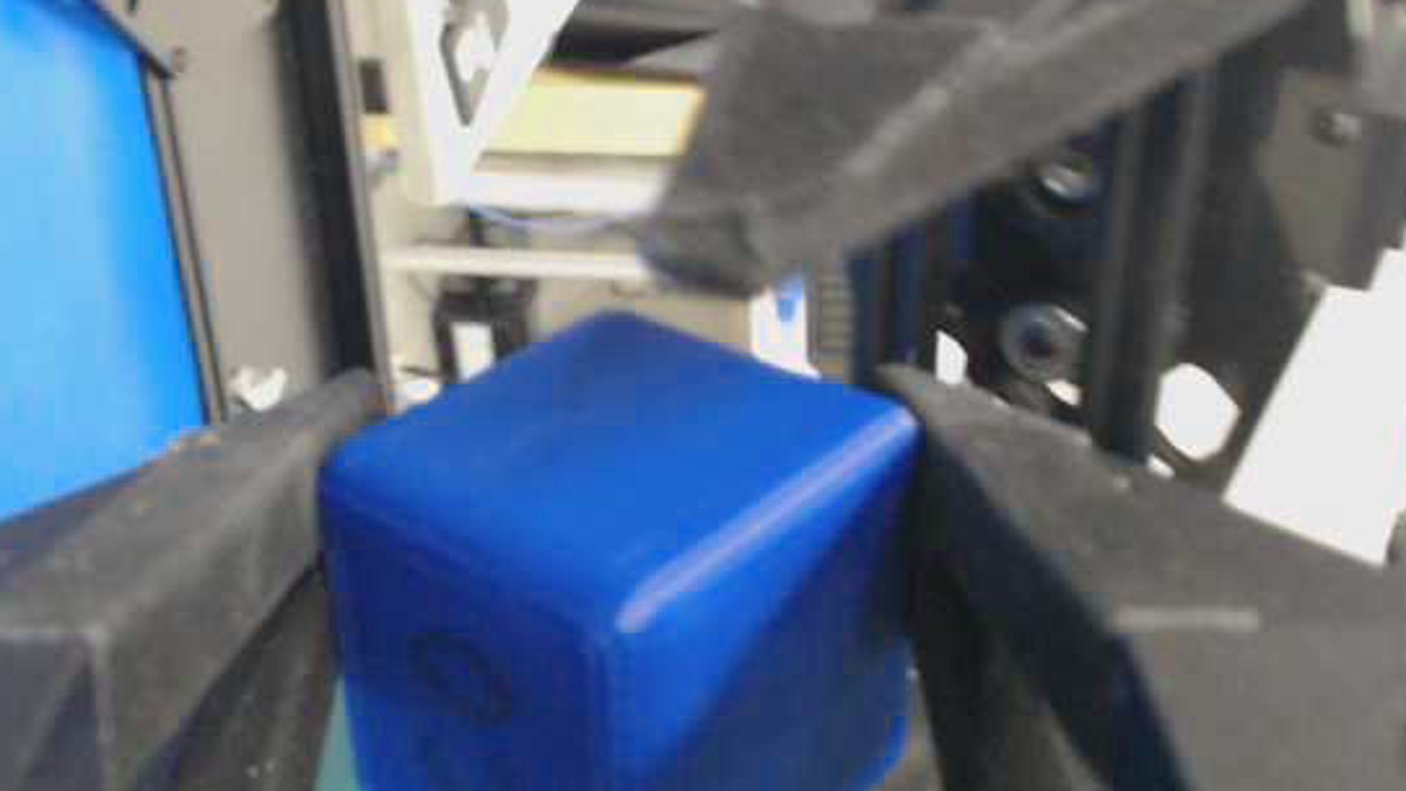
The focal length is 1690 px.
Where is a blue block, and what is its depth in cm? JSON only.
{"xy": [621, 564], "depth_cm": 11.8}
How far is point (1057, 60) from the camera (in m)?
0.142
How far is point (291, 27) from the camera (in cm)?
75.8
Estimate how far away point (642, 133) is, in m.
2.416
